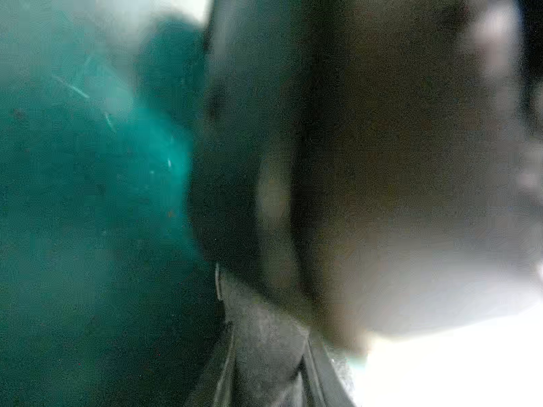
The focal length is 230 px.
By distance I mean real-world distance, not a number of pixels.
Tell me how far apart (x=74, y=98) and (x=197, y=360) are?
0.104 meters

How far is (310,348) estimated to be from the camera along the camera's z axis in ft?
0.265

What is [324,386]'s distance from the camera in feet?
0.218

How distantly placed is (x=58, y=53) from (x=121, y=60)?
0.019 metres

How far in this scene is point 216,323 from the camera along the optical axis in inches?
4.39

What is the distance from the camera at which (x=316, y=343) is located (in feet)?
0.271

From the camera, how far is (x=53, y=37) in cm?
6.0

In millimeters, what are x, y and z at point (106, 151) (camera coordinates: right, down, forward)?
(-54, -16, 71)

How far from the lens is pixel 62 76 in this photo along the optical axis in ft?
0.202

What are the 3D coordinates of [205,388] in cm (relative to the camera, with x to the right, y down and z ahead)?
(-1.9, 4.9, 6.4)

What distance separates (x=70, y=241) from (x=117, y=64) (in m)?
0.057

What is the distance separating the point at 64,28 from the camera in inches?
2.45

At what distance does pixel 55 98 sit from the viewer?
0.060 metres

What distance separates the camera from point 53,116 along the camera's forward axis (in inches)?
2.34

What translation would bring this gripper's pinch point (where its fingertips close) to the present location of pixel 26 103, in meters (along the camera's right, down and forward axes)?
(-0.058, -0.074, -0.041)

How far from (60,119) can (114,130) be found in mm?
14

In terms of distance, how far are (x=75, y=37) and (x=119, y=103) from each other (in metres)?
0.019

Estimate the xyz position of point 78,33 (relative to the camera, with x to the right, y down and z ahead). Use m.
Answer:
(-0.059, -0.048, 0.065)
